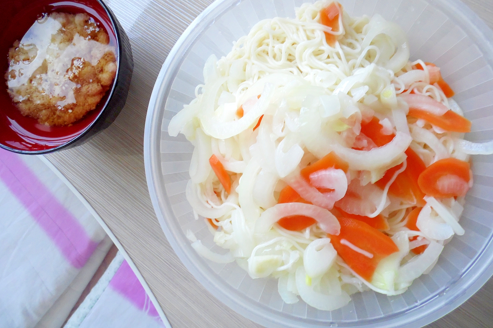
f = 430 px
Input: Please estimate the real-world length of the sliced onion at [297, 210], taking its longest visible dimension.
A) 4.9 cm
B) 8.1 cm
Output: A)
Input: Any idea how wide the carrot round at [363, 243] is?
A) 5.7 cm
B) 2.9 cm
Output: B)
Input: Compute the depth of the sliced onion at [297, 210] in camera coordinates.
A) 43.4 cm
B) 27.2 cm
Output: B)
